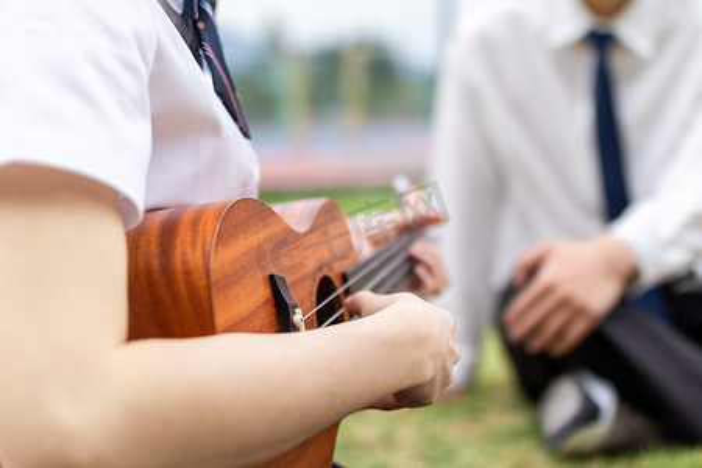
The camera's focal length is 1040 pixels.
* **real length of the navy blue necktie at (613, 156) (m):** 0.52
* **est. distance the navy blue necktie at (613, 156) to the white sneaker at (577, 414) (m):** 0.48
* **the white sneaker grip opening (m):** 0.12
